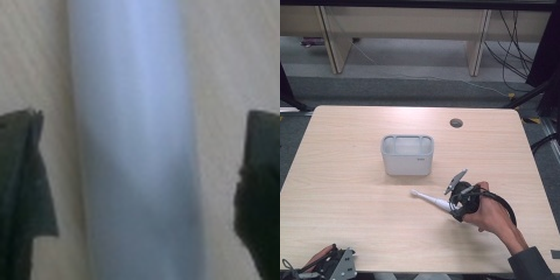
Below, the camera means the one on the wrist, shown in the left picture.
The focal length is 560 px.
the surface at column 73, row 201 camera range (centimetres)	13.6
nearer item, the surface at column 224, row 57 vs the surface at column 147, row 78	surface at column 147, row 78
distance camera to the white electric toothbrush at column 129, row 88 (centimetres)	12.1
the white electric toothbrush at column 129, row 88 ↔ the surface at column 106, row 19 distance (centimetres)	1.6
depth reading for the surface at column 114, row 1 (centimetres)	12.1
